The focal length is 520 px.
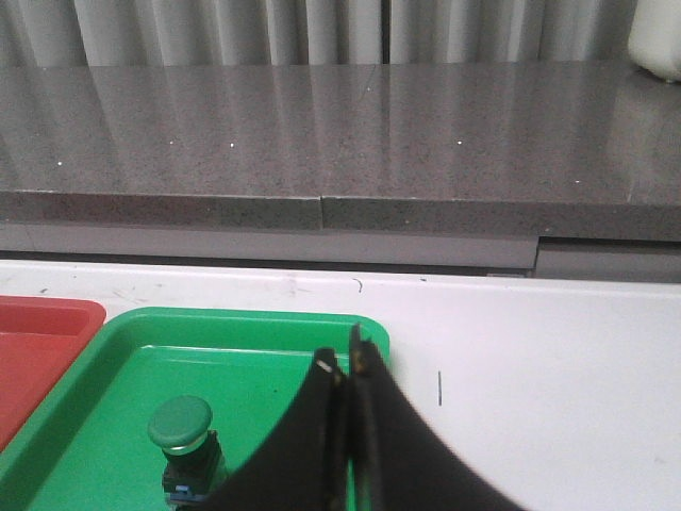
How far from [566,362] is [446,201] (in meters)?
0.18

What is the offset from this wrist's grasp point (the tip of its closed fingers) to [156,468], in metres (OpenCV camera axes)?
(-0.131, 0.129, 0.260)

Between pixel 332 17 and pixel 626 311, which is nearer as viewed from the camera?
pixel 626 311

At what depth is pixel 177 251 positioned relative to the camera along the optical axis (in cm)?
62.1

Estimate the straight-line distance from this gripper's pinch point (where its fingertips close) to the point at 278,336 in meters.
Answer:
0.37

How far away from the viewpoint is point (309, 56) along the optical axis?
114.3 centimetres

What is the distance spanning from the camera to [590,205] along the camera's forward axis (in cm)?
50.9

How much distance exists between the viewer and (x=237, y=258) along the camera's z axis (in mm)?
614

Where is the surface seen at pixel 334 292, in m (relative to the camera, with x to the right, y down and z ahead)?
(-0.003, 0.053, 0.561)

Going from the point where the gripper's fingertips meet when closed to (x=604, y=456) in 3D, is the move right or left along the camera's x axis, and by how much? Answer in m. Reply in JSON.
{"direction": "right", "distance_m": 0.186}

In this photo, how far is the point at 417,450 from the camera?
74 mm

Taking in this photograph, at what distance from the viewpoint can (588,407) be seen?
1.352ft

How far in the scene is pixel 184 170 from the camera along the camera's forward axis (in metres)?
0.63

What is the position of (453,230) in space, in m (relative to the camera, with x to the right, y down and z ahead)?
(0.121, -0.013, 0.544)

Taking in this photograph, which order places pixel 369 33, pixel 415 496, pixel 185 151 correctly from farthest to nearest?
pixel 369 33, pixel 185 151, pixel 415 496

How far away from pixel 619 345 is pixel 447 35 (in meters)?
0.78

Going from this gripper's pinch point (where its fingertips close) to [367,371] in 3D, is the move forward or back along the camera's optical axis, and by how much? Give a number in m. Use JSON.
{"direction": "back", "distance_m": 0.018}

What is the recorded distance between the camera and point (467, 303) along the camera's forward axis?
53.3 centimetres

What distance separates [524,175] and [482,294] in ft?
0.46

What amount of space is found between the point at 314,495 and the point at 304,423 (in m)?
0.02

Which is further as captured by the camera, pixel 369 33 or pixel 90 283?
pixel 369 33

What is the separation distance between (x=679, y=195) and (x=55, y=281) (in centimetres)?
66.6

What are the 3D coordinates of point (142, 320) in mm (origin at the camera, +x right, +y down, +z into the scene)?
(-181, 72, 488)

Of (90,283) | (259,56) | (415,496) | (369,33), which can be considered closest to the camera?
(415,496)

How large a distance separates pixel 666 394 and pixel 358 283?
0.29 meters

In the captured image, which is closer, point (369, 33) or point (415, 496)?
point (415, 496)

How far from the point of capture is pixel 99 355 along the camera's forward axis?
44.6 cm
